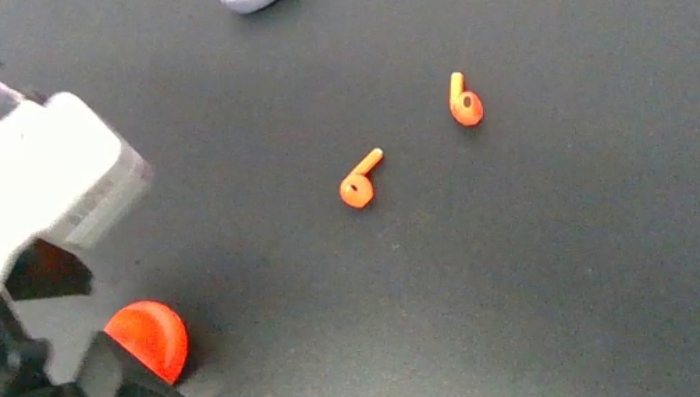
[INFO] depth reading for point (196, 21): 39.9 cm.
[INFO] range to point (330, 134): 33.0 cm.
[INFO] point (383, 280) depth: 28.9 cm.
